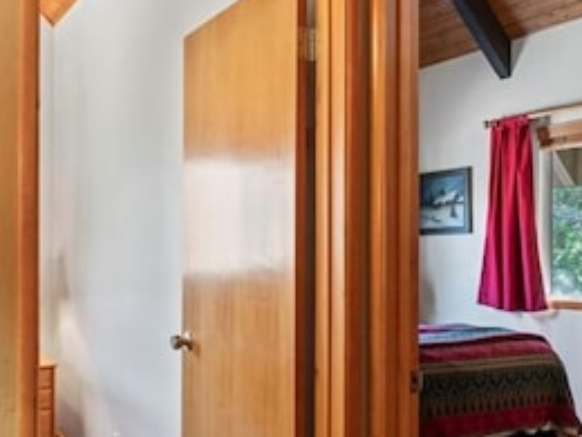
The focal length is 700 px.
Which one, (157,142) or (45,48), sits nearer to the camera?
(157,142)

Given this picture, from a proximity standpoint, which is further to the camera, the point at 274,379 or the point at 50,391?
the point at 50,391

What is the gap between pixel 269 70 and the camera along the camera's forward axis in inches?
81.4

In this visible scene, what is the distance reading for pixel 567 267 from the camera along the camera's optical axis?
5.24 m

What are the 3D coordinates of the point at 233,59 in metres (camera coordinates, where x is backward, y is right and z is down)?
(-2.26, -0.19, -0.51)

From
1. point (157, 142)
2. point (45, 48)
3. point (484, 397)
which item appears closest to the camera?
point (157, 142)

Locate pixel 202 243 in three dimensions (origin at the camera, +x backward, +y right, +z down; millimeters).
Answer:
(-2445, -321, 89)

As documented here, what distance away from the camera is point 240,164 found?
222 centimetres

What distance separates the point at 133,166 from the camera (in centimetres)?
330

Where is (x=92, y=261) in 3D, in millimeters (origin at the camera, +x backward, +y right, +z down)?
(-3905, -1152, 247)

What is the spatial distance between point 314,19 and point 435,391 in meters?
2.16

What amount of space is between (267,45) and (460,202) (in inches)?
160

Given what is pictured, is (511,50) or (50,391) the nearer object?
(50,391)

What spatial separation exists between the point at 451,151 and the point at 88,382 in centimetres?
356

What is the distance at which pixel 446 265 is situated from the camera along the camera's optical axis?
602 cm

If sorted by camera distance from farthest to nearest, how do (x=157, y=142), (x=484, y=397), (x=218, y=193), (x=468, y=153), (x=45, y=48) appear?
1. (x=468, y=153)
2. (x=45, y=48)
3. (x=484, y=397)
4. (x=157, y=142)
5. (x=218, y=193)

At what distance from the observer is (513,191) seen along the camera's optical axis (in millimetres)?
5300

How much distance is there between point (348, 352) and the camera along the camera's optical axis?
182 centimetres

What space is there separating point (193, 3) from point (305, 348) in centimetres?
156

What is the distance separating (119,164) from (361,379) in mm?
2063

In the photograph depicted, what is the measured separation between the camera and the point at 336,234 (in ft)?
6.10

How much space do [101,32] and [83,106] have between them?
0.48 m

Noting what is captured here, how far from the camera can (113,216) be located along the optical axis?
3.59m
